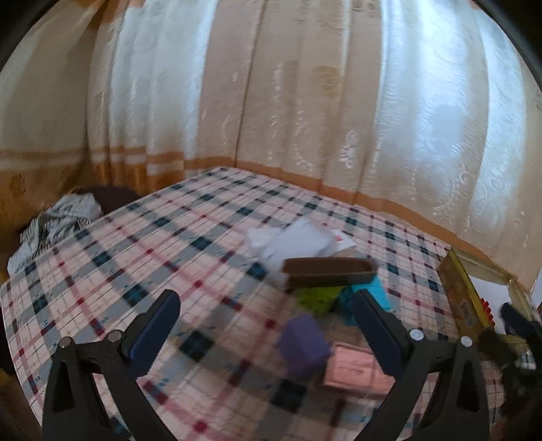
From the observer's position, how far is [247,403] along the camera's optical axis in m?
0.110

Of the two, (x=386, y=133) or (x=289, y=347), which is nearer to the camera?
(x=289, y=347)

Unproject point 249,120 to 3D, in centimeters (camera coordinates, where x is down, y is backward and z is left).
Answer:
(-26.5, -44.4, 3.7)

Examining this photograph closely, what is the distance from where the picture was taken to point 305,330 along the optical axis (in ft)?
0.430

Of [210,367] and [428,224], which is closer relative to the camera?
[210,367]

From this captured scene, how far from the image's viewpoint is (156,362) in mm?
122

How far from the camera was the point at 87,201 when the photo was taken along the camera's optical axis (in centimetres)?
48.6

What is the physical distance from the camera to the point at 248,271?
0.227 meters

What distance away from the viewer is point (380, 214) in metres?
0.412

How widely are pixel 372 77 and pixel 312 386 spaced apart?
472 millimetres

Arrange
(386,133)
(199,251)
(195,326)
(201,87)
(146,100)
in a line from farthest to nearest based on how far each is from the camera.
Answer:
1. (146,100)
2. (201,87)
3. (386,133)
4. (199,251)
5. (195,326)

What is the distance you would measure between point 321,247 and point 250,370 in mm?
133

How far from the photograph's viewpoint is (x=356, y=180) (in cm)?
40.7

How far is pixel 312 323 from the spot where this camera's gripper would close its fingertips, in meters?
0.046

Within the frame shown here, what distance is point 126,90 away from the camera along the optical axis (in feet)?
1.653

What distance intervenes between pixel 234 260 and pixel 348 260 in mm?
127

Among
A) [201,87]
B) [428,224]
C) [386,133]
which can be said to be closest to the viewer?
[386,133]

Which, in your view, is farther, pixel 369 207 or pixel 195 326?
pixel 369 207

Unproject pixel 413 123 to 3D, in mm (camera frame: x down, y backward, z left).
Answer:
(-226, -307, -312)

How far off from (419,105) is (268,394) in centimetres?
53.1

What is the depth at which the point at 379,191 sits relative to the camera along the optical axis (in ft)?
1.309

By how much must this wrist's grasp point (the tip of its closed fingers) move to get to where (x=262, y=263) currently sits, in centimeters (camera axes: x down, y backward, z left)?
(0.0, -10.0, 0.3)

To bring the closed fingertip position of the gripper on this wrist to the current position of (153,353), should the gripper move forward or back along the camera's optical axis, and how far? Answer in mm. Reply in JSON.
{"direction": "back", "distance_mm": 63}

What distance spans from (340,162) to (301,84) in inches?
7.55

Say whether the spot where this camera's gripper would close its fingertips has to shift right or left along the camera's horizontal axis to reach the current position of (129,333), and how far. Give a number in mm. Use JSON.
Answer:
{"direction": "left", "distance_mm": 54}

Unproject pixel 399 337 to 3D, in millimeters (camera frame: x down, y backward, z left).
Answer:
(42, -62, -54)

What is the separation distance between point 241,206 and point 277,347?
24.8cm
